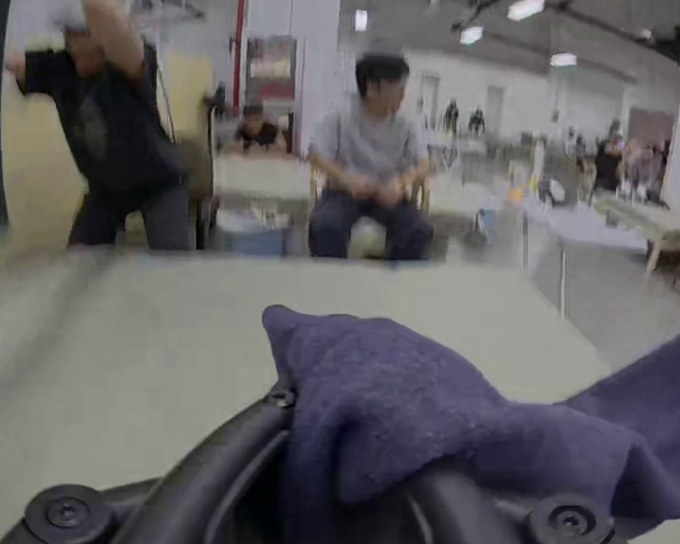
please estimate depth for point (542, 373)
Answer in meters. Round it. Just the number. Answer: 0.7
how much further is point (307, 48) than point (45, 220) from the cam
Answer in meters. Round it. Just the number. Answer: 1.9
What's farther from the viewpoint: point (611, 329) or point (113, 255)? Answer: point (611, 329)
